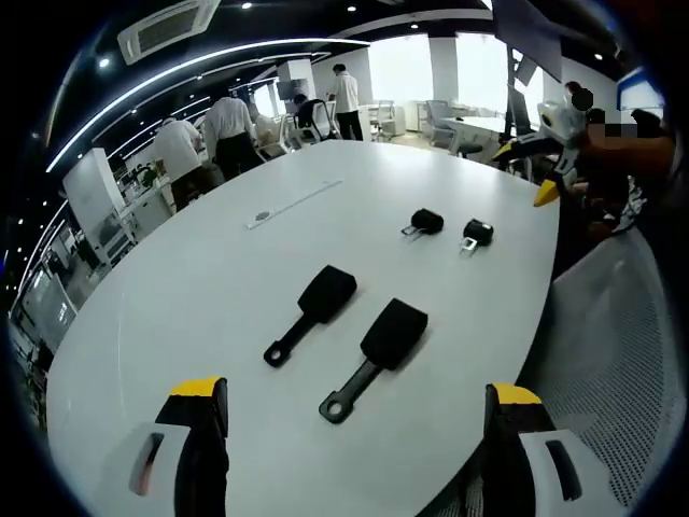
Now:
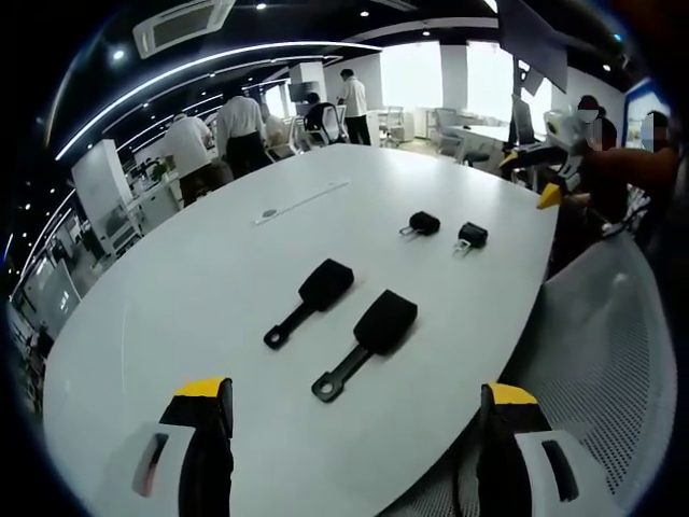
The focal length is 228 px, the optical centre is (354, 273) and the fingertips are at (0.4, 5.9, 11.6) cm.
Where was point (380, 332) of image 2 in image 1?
[389, 346]
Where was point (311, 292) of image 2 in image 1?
[312, 303]
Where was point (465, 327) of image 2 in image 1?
[477, 335]
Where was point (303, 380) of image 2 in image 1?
[308, 400]
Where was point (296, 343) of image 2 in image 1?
[298, 359]
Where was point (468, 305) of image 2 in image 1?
[479, 309]
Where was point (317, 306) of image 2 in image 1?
[318, 318]
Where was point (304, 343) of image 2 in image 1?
[307, 359]
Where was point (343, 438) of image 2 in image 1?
[355, 460]
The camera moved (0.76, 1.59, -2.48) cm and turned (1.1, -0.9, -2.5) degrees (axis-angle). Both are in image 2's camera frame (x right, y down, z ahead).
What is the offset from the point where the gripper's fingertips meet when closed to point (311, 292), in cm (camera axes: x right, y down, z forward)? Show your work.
Match in image 1: (312, 303)
Lens distortion: small
Without the rotation = (312, 303) rotated by (-1.1, 0.9, 2.5) degrees = (314, 306)
Disparity in y = 306 - 292 = 14 px
Pixels from centre = 306 - 273 = 33 px
Depth = (focal length * move down - pixels from centre * move ahead) / disparity = (228 * 1.59 - 33 * (-2.48)) / 14 = (362.52 - (-81.84)) / 14 = 444.36 / 14 = 31.7 cm
Right of the camera = (x - centre x) * depth / focal length = (311 - 354) * 31.7 / 228 = -6.0 cm
Down from the camera = (y - centre y) * depth / focal length = (292 - 273) * 31.7 / 228 = 2.6 cm
From the fingertips = (right, down, depth) - fingertips = (-6.0, 2.6, 31.7) - (0.4, 5.9, 11.6) = (-6.4, -3.3, 20.1) cm
Between the fingers? no
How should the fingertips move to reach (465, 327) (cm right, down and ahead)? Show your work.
Match in image 1: (477, 335)
Lens distortion: too large to triangulate
Estimated depth ~ 27.0 cm
Right of the camera ~ 14.6 cm
Down from the camera ~ 7.1 cm
From the fingertips = (right, down, depth) - fingertips = (14.6, 7.1, 27.0) - (0.4, 5.9, 11.6) = (14.2, 1.2, 15.4) cm
Between the fingers? no
